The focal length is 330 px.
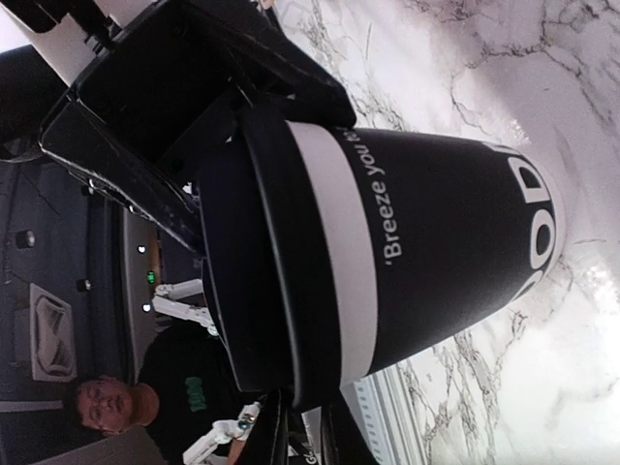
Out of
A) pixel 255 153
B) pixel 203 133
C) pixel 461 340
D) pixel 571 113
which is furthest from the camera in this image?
pixel 461 340

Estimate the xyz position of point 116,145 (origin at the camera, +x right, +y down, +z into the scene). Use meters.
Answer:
(-0.053, -0.024, 0.084)

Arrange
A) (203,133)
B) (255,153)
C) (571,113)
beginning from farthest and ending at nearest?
1. (203,133)
2. (571,113)
3. (255,153)

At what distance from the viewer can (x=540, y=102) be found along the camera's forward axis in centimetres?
10.1

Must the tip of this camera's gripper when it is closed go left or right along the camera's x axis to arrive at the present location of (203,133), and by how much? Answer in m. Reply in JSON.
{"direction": "left", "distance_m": 0.045}

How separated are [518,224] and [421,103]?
0.116 meters

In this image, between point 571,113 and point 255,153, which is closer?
point 255,153

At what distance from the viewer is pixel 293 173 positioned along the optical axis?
60 mm

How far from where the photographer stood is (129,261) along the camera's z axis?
3.786m

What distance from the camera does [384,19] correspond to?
189 millimetres

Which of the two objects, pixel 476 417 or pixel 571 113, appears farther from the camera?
pixel 476 417

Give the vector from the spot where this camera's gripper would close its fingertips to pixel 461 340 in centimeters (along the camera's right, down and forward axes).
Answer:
(8.9, 1.0, 7.4)

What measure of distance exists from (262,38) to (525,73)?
0.340 ft

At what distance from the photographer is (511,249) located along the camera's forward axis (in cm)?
8.2

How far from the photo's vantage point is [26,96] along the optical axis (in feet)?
0.410

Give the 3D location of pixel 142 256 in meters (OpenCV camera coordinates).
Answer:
(-2.007, 0.327, 3.884)

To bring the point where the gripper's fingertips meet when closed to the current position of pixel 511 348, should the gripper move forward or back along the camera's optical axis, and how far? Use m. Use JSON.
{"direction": "forward", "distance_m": 0.037}

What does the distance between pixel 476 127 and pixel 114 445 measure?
3562 millimetres

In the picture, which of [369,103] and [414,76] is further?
[369,103]

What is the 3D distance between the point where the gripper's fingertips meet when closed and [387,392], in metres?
0.210

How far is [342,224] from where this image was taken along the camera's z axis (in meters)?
0.061

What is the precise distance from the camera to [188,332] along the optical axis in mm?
1112

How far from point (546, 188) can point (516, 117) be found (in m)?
0.036

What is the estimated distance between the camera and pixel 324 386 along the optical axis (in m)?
0.062

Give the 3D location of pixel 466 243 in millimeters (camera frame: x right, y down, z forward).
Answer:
(39, 3, 73)

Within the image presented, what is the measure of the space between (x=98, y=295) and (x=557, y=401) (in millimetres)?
4073

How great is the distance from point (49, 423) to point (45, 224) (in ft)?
6.572
